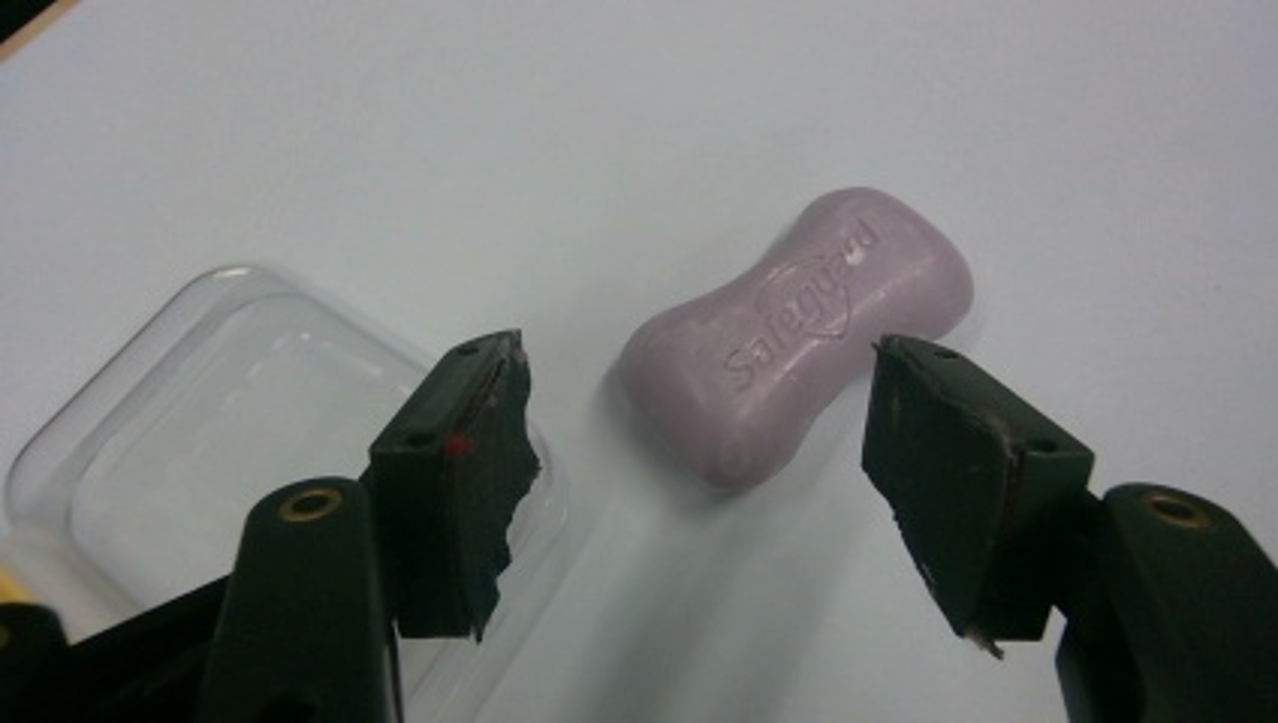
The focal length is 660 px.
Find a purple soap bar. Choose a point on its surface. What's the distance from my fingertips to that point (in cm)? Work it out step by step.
Where the fingertips would meet: at (695, 405), depth ≈ 11.4 cm
Purple soap bar: at (739, 363), depth ≈ 15.2 cm
Ahead = object depth − fingertip depth = 15.2 − 11.4 = 3.8 cm
Right of the fingertips ≈ 1.4 cm
Down from the fingertips ≈ -0.7 cm
Distance = √(ahead² + right² + down²) = √(3.8² + 1.4² + (-0.7)²) = 4.1 cm
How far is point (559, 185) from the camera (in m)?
0.219
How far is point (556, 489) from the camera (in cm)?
17.6
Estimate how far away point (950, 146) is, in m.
0.212
